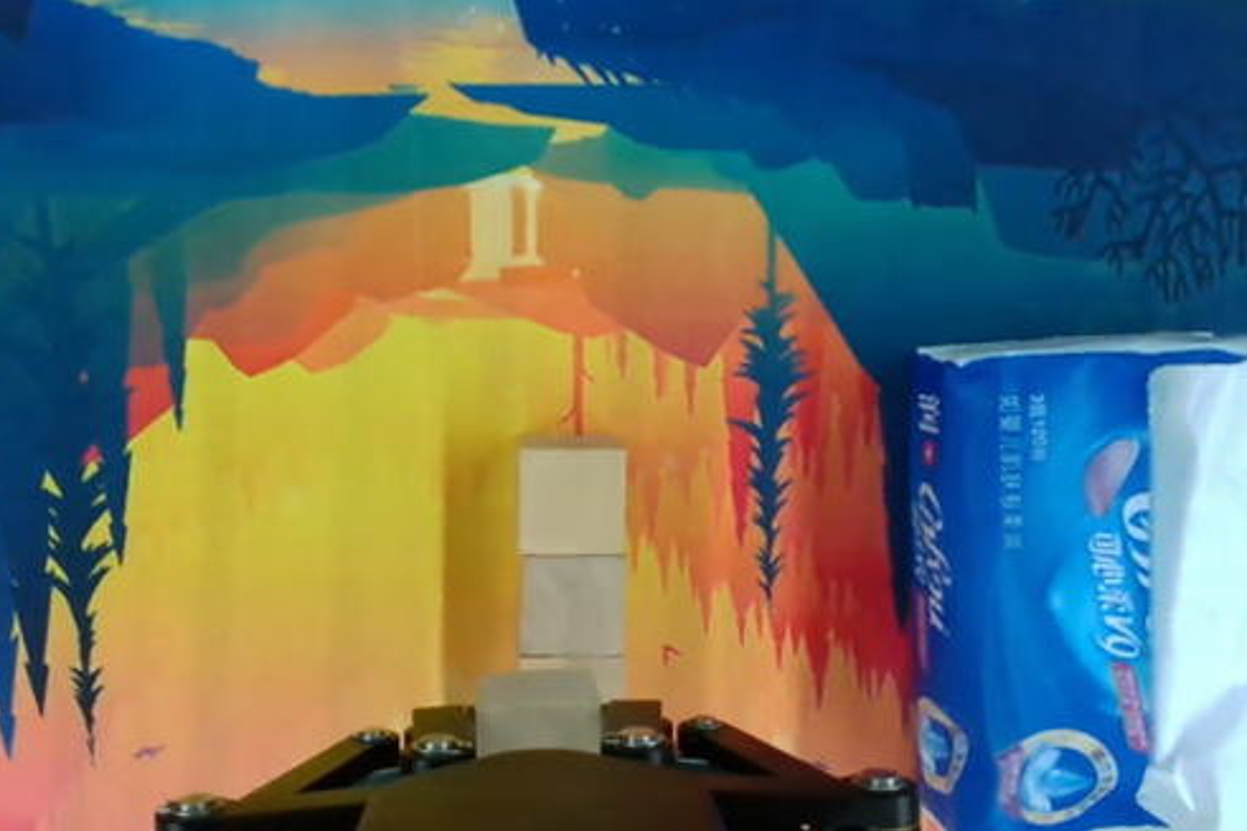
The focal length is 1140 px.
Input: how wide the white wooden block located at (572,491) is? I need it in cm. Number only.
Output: 3
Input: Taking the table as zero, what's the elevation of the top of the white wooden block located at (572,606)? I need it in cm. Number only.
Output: 3
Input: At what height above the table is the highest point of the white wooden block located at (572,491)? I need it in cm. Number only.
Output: 3
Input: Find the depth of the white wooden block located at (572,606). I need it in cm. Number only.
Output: 32
